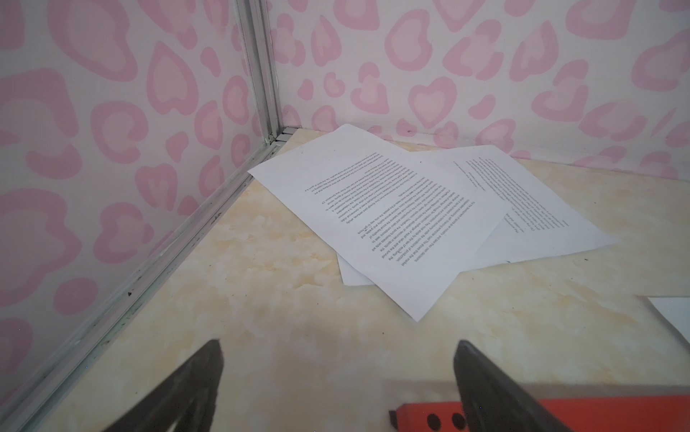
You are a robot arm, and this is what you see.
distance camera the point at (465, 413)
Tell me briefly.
About 86 mm from the camera.
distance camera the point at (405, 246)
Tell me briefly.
About 258 mm from the camera.
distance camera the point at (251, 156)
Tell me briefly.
About 464 mm from the camera.
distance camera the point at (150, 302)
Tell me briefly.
About 215 mm from the camera.
